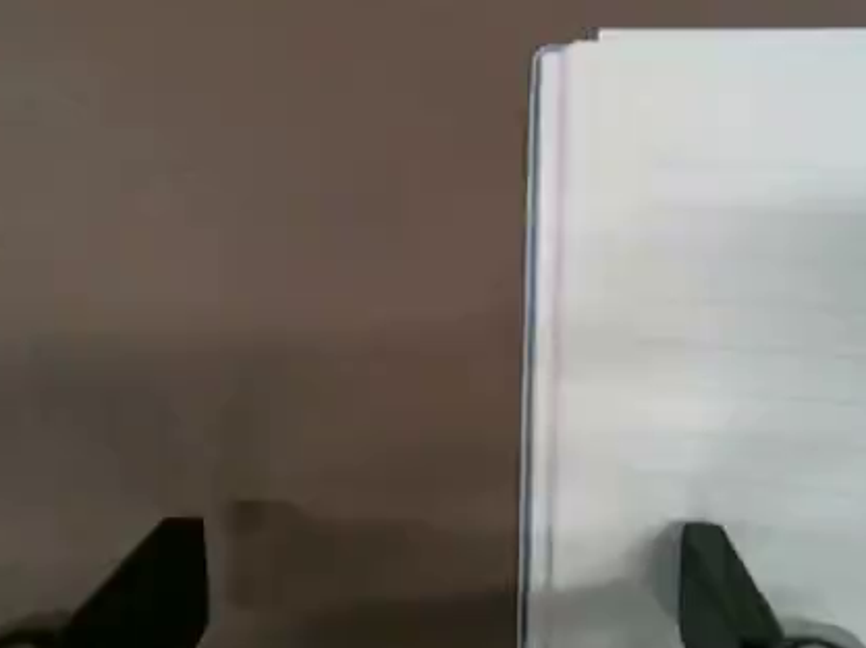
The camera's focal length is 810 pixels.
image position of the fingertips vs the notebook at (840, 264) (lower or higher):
lower
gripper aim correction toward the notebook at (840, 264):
7 cm right, 5 cm up
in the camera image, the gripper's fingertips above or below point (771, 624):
above
